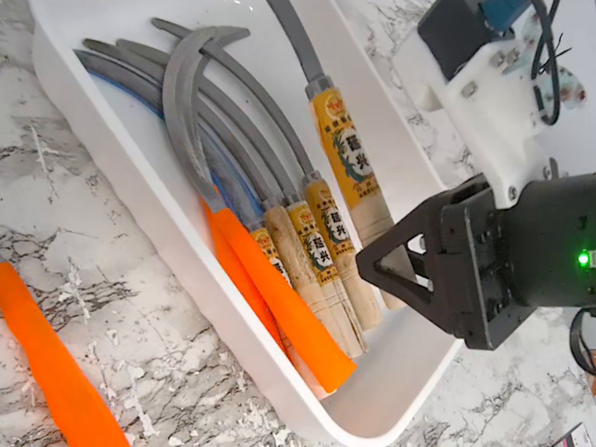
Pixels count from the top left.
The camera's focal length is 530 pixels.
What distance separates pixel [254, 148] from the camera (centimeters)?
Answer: 45.5
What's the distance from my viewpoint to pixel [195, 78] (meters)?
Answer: 0.444
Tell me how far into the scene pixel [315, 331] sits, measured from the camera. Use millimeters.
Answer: 361
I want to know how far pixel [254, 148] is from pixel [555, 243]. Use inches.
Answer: 11.4
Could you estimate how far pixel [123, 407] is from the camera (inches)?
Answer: 12.9
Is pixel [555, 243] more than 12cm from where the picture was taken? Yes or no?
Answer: Yes.
